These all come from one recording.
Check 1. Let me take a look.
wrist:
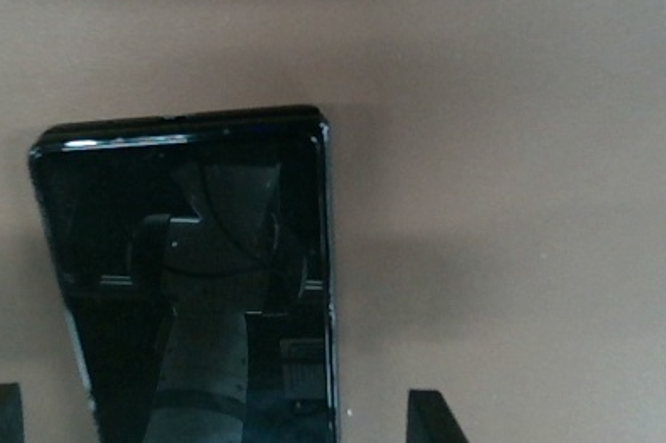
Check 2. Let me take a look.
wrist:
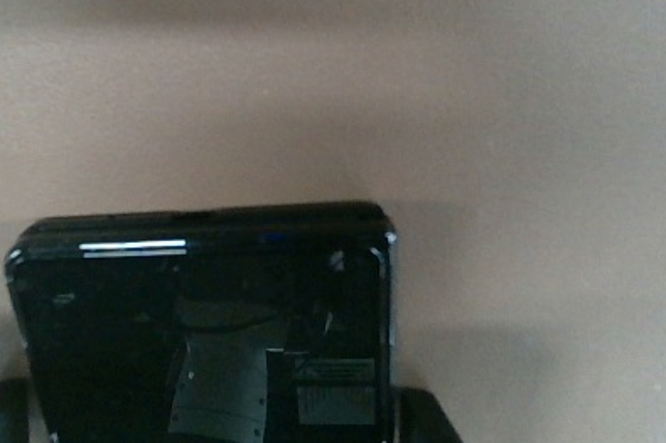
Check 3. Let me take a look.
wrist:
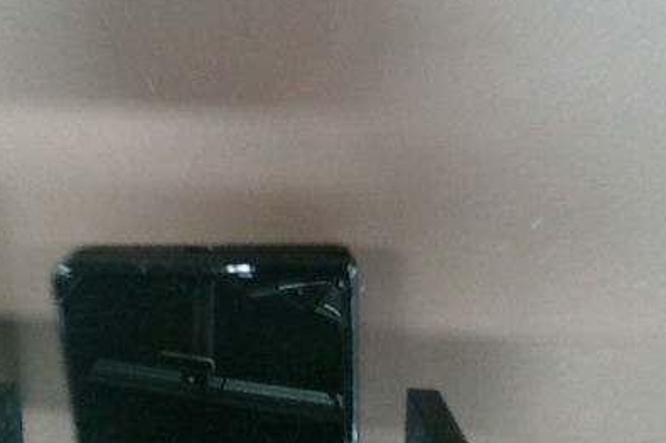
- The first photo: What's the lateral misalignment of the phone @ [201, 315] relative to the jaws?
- Left by 0.2 inches
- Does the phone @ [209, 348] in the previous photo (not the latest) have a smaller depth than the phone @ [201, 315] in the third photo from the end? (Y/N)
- Y
